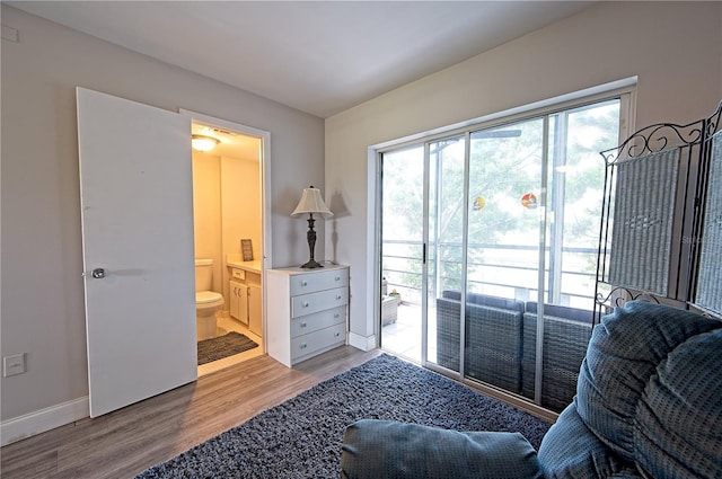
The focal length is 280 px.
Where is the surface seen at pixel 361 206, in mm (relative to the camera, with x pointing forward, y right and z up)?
(2943, 6, 341)

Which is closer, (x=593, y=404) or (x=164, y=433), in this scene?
(x=593, y=404)

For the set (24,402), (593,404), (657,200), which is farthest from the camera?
(24,402)

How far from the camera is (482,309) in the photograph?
2.22 meters

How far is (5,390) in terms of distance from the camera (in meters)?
1.64

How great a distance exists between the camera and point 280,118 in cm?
288

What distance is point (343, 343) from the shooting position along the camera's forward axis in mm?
3088

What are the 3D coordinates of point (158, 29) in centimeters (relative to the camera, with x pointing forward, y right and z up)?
(181, -130, 135)

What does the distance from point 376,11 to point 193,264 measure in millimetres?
2227

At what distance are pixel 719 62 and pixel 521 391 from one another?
212cm

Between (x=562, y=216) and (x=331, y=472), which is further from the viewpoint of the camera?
(x=562, y=216)

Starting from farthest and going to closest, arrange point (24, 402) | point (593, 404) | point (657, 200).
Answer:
point (24, 402) → point (657, 200) → point (593, 404)

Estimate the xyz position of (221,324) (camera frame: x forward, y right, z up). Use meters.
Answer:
(3.73, -1.84, -1.12)

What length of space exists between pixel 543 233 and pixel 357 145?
1915 mm

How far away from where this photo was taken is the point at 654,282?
1.33 metres

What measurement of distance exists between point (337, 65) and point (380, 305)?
2.26 meters

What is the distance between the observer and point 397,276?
2.92m

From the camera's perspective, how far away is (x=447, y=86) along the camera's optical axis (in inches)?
89.4

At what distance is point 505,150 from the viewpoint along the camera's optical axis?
2092 millimetres

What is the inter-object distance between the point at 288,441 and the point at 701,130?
2583 mm

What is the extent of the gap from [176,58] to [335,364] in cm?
283

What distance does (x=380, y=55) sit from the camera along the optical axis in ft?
6.82

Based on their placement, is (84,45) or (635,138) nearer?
(635,138)
